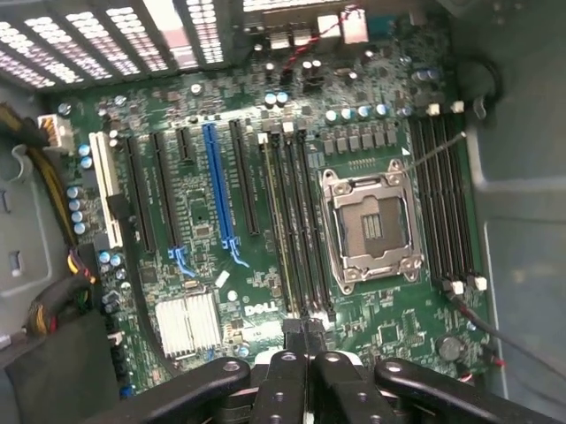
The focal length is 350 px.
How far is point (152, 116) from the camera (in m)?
0.269
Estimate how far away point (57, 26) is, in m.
0.180
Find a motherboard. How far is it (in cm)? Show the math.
Pixel: (281, 203)
Opposite edges: (94, 246), (470, 190)
Size in pixels = √((470 - 94)² + (246 - 190)²) = 380 px
True size ≈ 30.6 cm
Depth = focal length × true size / size in pixels = 350 × 30.6 / 380 = 28.2 cm
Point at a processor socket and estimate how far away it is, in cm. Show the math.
Pixel: (370, 218)
Opposite edges: (363, 176), (378, 278)
Size in pixels = √((378 - 363)² + (278 - 176)²) = 103 px
True size ≈ 8.3 cm
Depth = focal length × true size / size in pixels = 350 × 8.3 / 103 = 28.2 cm
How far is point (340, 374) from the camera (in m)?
0.095
